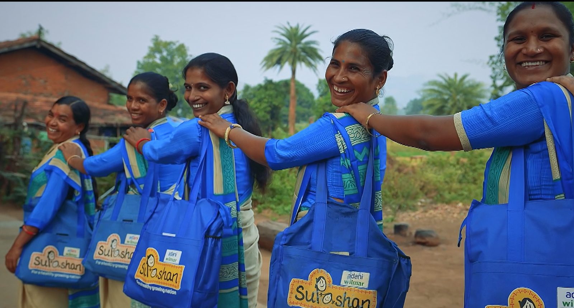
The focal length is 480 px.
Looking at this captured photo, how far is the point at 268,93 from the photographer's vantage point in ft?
87.7

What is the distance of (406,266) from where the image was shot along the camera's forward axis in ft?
5.95

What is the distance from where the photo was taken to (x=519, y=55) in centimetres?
164

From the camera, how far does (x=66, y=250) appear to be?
10.4ft

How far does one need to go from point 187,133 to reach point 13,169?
10.3m

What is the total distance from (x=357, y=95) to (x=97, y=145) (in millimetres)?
15139

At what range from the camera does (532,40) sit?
1.59 metres

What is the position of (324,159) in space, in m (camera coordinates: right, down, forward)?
(0.15, 0.02, 1.92)

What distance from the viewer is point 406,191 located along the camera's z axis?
10773mm

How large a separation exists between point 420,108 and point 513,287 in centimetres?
5695

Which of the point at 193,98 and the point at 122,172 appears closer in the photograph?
the point at 193,98

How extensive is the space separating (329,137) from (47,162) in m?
2.31

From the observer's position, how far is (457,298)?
4805 millimetres

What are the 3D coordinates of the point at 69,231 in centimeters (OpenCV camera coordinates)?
(-147, 52, 322)

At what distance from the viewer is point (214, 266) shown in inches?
87.6

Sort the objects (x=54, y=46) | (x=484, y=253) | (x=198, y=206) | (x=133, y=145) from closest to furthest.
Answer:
(x=484, y=253)
(x=198, y=206)
(x=133, y=145)
(x=54, y=46)

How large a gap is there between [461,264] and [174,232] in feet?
16.5

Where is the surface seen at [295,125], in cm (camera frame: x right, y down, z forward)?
(60, -195, 3222)

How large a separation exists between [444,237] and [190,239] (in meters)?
6.47

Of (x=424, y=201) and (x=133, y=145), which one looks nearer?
(x=133, y=145)

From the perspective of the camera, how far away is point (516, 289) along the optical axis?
4.51 ft

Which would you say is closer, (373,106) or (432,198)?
(373,106)

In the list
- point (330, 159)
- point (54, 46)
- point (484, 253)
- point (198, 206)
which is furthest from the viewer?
point (54, 46)
